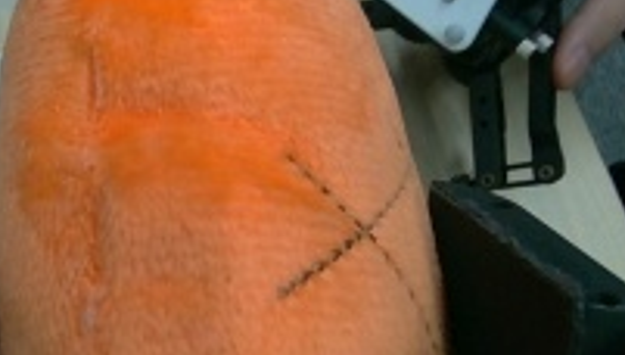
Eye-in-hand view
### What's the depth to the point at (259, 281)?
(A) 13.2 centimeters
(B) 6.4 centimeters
(B)

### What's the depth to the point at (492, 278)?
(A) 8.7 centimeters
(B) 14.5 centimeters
(A)

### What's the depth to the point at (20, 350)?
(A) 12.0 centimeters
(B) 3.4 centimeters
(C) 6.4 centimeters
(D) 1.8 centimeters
(C)

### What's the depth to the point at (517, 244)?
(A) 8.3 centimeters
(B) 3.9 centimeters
(A)

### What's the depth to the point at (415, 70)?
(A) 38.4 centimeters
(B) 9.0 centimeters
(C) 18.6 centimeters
(A)

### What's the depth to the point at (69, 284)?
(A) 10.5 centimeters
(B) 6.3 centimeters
(B)

